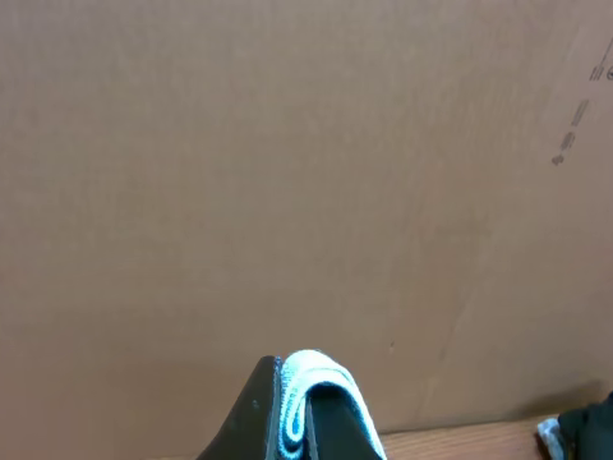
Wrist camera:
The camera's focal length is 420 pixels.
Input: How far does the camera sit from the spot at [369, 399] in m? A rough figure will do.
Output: 0.69
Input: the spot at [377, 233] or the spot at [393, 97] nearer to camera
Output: spot at [393, 97]
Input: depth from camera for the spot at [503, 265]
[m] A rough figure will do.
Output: 0.57
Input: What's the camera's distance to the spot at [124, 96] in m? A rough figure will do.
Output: 0.33
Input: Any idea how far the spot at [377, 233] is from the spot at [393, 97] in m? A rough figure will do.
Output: 0.16
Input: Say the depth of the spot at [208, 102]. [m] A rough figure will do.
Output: 0.35
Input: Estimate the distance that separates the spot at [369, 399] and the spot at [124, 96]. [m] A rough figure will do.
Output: 0.58
